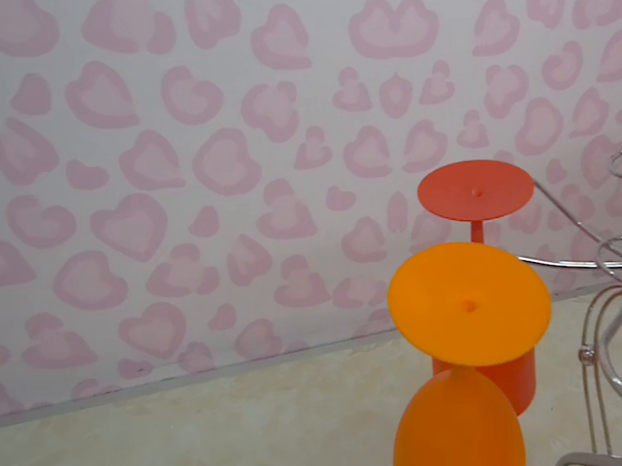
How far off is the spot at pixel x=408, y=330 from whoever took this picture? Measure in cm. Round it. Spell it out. Twenty-three centimetres.
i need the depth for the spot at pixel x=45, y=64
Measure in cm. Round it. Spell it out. Fifty-seven centimetres.
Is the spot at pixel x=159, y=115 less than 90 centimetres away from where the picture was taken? Yes.
